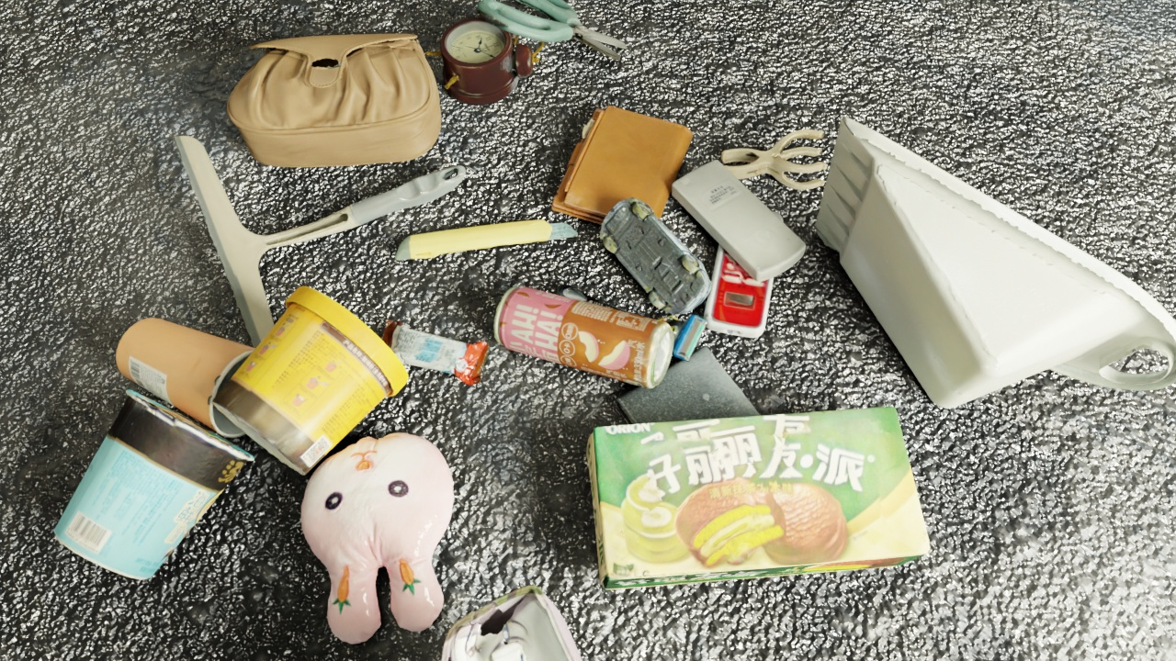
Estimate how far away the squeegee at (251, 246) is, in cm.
82.1
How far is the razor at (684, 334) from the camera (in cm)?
75.8
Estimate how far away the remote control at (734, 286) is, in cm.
77.6
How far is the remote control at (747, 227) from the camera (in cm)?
77.8
